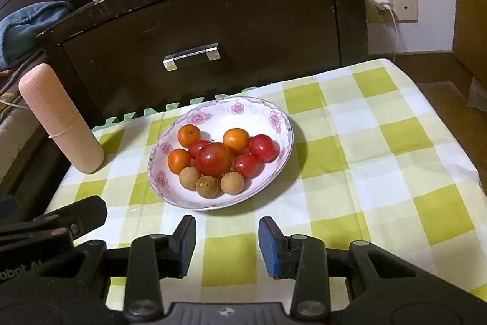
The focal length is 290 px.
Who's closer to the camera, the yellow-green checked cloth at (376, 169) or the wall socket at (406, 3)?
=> Should be the yellow-green checked cloth.
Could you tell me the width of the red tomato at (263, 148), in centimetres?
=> About 3.6 centimetres.
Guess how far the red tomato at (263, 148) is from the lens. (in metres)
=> About 0.316 metres.
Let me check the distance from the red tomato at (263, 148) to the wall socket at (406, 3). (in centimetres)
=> About 71.1 centimetres.
